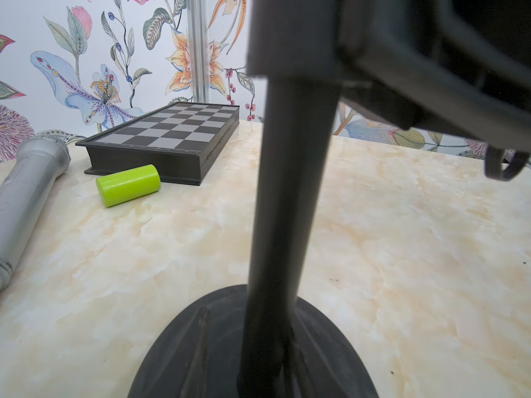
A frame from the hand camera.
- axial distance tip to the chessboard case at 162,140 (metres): 0.240
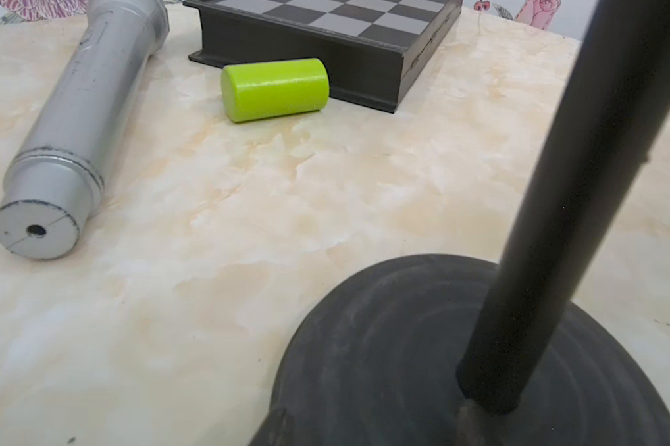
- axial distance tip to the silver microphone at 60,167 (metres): 0.083
